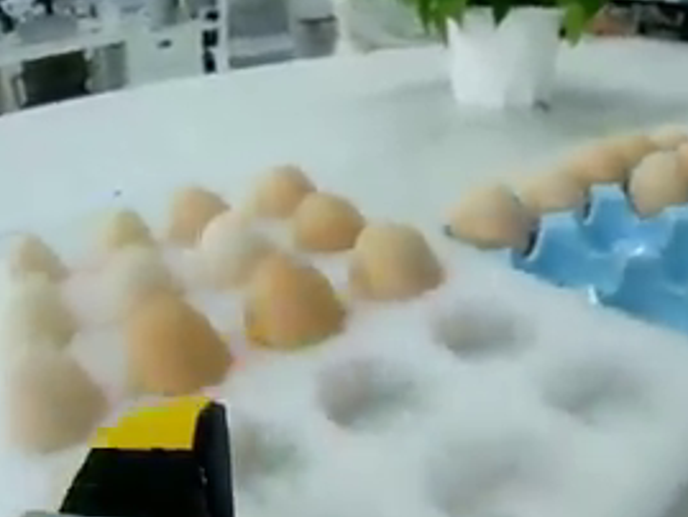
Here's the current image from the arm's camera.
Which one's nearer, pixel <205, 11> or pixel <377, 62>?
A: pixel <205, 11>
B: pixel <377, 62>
B: pixel <377, 62>
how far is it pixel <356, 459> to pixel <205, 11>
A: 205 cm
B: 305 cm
B: 305 cm
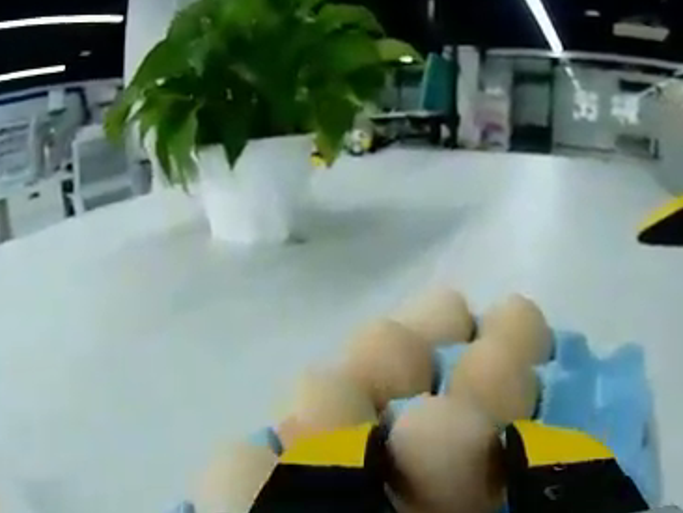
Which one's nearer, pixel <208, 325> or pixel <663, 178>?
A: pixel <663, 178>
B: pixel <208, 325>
B: pixel <208, 325>
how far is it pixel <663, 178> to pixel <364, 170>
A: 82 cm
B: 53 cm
A: 82 cm
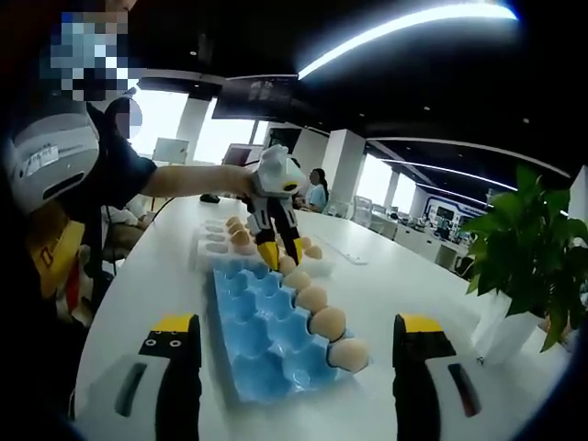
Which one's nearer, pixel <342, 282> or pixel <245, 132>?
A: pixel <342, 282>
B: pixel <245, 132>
A: pixel <342, 282>
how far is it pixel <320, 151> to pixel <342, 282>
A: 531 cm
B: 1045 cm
A: 531 cm
